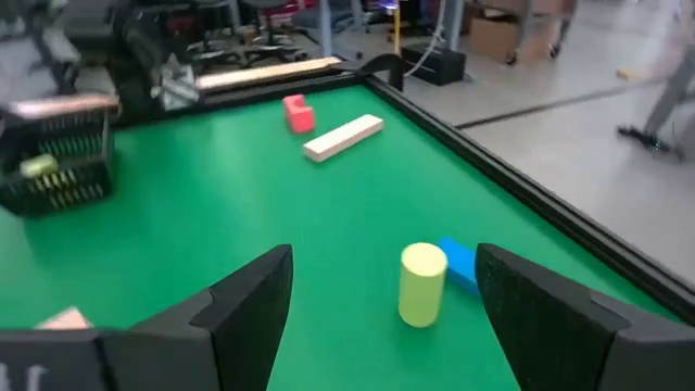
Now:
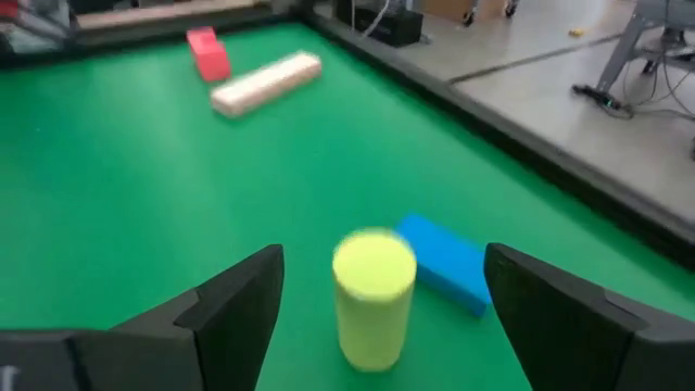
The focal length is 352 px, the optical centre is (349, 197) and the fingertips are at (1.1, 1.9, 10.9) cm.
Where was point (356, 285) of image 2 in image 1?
[412, 269]
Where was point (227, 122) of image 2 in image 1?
[314, 164]
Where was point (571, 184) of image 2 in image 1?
[577, 234]
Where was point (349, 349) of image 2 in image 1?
[402, 309]
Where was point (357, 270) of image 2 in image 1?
[414, 261]
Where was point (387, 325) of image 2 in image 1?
[428, 294]
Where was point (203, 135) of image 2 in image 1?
[299, 174]
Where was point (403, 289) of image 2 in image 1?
[439, 272]
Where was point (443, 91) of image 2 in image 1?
[476, 149]
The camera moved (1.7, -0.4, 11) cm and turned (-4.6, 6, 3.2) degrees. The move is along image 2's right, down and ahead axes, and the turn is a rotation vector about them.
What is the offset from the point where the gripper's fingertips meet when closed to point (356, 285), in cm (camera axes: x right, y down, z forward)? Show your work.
Match in image 1: (412, 269)
Lens distortion: small
With the camera's turn undone = (412, 269) rotated by (4.6, -6, -3.2) degrees = (377, 237)
Disparity in y = 237 - 285 = -48 px
Pixels from centre = 237 - 197 = 40 px
Depth = (focal length · move down - pixels from centre · move ahead) / disparity = (352 · (-0.4) - 40 · 11) / (-48) = (-140.8 - 440) / (-48) = -580.8 / (-48) = 12.1 cm
Right of the camera = (x - centre x) · depth / focal length = (356 - 349) · 12.1 / 352 = 0.2 cm
Down from the camera = (y - centre y) · depth / focal length = (285 - 197) · 12.1 / 352 = 3.0 cm
From the fingertips = (right, down, depth) - fingertips = (0.2, 3.0, 12.1) - (1.1, 1.9, 10.9) = (-0.9, 1.1, 1.2) cm
Between the fingers? maybe
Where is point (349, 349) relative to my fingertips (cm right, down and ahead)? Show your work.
Match in image 1: (402, 309)
Lens distortion: small
With the camera's turn undone = (402, 309) rotated by (4.6, -6, -3.2) degrees = (369, 276)
Disparity in y = 276 - 349 = -73 px
Pixels from centre = 276 - 197 = 79 px
Depth = (focal length · move down - pixels from centre · move ahead) / disparity = (352 · (-0.4) - 79 · 11) / (-73) = (-140.8 - 869) / (-73) = -1009.8 / (-73) = 13.8 cm
Right of the camera = (x - centre x) · depth / focal length = (349 - 349) · 13.8 / 352 = 0.0 cm
Down from the camera = (y - centre y) · depth / focal length = (349 - 197) · 13.8 / 352 = 6.0 cm
From the fingertips = (right, down, depth) - fingertips = (0.0, 6.0, 13.8) - (1.1, 1.9, 10.9) = (-1.1, 4.1, 2.9) cm
Between the fingers? no
